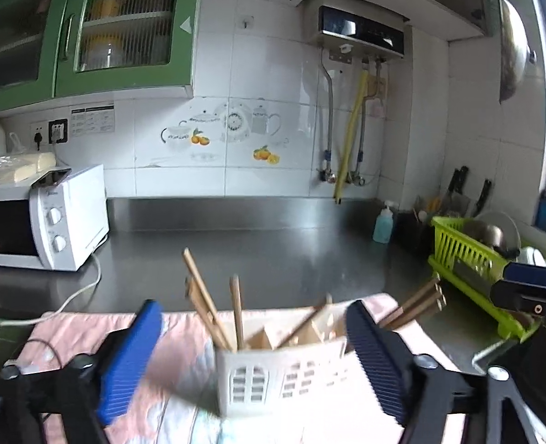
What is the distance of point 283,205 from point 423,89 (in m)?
0.742

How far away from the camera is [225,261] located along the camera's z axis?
79.3cm

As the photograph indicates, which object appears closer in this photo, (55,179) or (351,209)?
(55,179)

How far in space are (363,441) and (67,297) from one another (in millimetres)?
656

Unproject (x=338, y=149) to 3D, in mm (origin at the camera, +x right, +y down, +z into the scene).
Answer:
(263, -285, 1074)

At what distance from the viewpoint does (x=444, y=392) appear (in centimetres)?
5.9

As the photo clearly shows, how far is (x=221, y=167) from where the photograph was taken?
0.995m

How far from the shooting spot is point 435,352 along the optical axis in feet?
1.463

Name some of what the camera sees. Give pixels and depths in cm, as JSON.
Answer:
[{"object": "white utensil caddy", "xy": [278, 379], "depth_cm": 29.2}]

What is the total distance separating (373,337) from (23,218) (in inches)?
32.05

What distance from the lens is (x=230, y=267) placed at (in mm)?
762

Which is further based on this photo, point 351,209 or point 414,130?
point 351,209

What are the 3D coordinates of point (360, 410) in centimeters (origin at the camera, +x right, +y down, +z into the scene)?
(13.4, 27.4, 33.2)

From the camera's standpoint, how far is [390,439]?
0.908ft

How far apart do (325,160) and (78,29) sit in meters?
0.952

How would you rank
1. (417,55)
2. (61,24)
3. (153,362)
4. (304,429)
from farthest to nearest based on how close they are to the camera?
1. (417,55)
2. (61,24)
3. (153,362)
4. (304,429)

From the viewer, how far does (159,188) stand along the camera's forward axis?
3.135 ft

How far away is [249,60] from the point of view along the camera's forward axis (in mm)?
888
